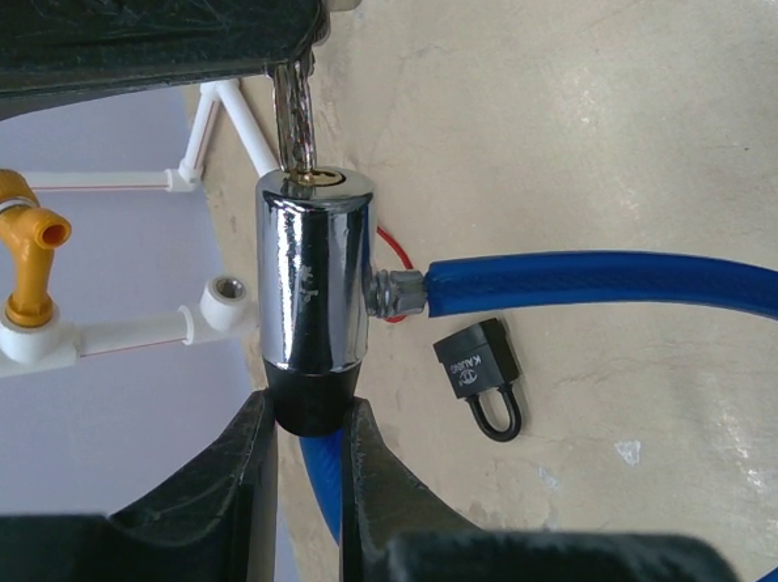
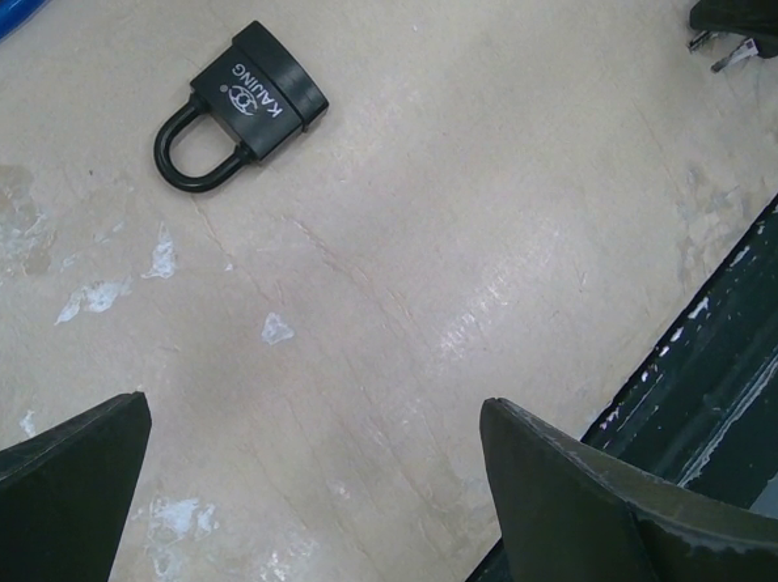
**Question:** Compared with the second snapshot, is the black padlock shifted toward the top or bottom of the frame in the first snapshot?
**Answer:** Bottom.

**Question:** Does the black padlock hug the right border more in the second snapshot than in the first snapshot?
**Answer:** No.

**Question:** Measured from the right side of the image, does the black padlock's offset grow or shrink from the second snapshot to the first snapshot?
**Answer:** Shrink.

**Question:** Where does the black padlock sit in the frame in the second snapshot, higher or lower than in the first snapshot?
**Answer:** Higher.

